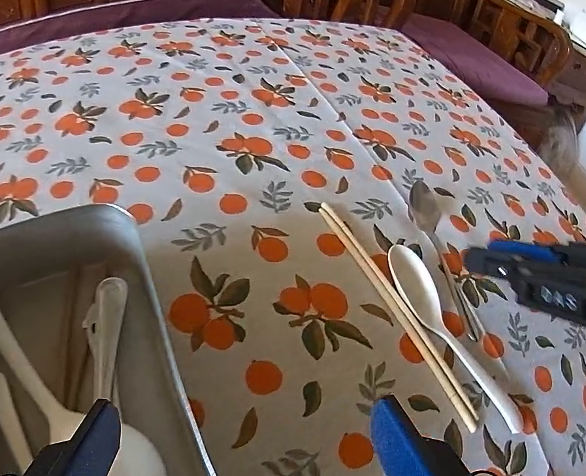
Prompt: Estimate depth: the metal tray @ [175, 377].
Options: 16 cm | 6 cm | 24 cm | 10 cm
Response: 16 cm

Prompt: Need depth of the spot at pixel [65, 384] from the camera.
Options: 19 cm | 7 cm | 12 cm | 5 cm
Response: 19 cm

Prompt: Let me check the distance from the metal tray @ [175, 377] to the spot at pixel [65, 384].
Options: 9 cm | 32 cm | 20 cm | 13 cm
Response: 9 cm

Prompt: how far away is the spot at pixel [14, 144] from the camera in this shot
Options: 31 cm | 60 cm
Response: 31 cm

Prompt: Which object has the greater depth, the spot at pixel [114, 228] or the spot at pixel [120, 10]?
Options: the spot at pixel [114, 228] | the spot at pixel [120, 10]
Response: the spot at pixel [120, 10]

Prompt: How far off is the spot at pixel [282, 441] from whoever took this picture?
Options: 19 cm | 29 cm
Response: 19 cm

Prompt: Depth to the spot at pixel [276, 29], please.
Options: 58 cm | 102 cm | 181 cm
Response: 58 cm

